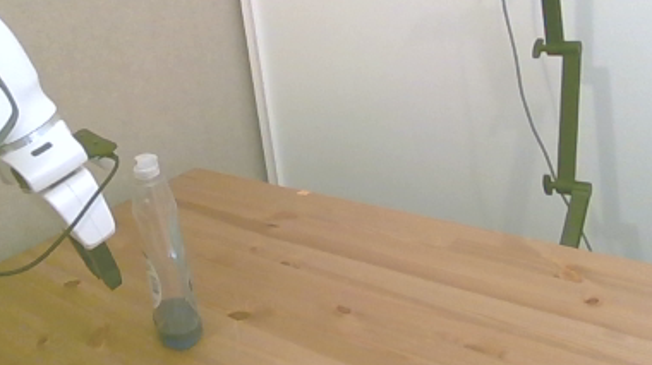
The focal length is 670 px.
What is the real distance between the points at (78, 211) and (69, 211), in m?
0.008
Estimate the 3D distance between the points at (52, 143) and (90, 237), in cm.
10.4
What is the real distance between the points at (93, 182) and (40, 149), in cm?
6.3
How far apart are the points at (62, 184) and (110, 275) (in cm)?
15.9
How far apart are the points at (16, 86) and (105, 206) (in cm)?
15.0
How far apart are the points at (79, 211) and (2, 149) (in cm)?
10.4
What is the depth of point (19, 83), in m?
0.68
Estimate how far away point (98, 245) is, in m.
0.76
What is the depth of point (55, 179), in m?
0.67
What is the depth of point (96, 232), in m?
0.69
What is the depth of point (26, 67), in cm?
69.0
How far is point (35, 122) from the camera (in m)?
0.69
